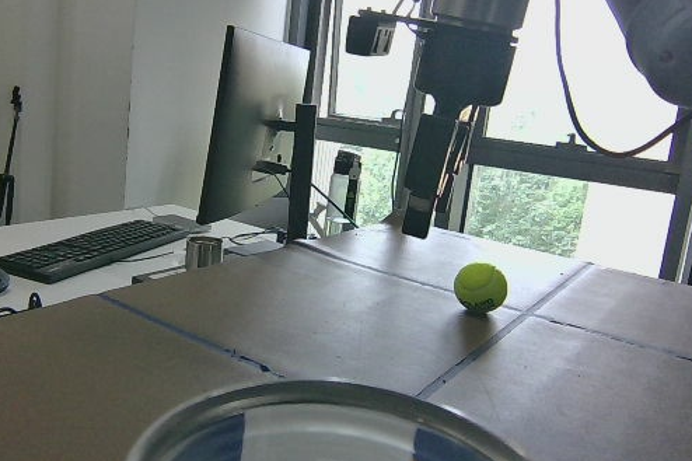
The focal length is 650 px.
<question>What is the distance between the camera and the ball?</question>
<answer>83.7 cm</answer>
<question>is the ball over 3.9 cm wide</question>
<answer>yes</answer>
